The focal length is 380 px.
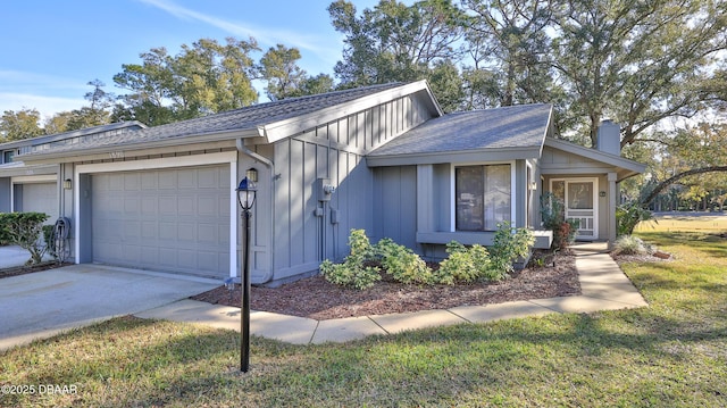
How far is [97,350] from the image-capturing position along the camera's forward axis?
3.56 meters

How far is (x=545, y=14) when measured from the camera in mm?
19219

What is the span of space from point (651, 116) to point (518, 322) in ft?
64.0

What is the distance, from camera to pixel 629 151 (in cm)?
2045

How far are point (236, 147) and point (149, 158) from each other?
2.68 m

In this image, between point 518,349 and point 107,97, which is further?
point 107,97

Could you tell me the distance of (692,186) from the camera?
17.9 metres

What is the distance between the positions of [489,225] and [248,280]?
5.82 metres

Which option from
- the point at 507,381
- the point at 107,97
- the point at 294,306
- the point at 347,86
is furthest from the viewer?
the point at 107,97

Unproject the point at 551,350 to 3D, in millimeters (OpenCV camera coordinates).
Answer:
(1756, 1369, 3520)

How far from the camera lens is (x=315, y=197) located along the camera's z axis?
6.93m

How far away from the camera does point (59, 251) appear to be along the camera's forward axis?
27.0 ft

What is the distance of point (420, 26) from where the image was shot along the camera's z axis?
23812 millimetres

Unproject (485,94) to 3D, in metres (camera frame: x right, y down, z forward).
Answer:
(6.86, -6.12, 21.16)

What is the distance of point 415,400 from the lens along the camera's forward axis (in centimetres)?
269

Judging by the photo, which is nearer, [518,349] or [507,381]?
[507,381]

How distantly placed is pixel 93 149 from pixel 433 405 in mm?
7690

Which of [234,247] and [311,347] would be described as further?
[234,247]

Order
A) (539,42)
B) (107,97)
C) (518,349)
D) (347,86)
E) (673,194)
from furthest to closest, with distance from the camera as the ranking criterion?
(673,194) → (107,97) → (347,86) → (539,42) → (518,349)

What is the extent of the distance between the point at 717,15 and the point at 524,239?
58.1 feet

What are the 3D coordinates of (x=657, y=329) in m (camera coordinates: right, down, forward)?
(3.21, 1.36, 4.11)

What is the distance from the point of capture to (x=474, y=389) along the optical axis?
2830 millimetres

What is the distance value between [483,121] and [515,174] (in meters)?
3.16
